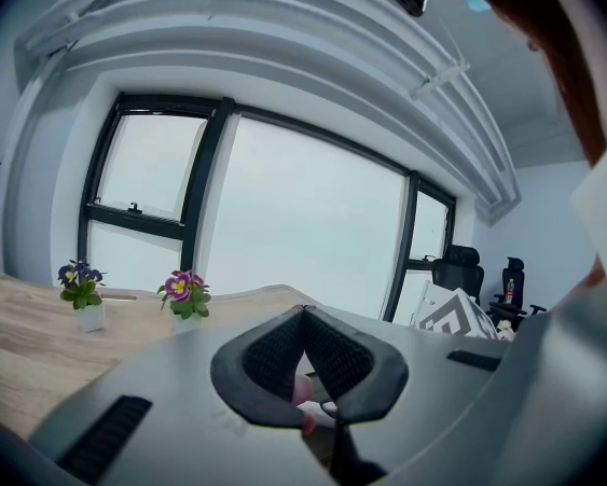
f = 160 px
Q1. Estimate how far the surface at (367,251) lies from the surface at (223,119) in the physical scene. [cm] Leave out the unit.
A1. 140.3

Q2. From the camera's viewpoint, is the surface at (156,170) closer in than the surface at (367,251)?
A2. yes

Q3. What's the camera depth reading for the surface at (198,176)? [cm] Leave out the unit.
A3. 77.2

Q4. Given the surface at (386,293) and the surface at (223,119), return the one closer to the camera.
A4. surface at (223,119)

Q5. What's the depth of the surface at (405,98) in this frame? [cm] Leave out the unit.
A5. 71.3

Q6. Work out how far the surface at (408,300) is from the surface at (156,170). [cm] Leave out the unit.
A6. 239.1

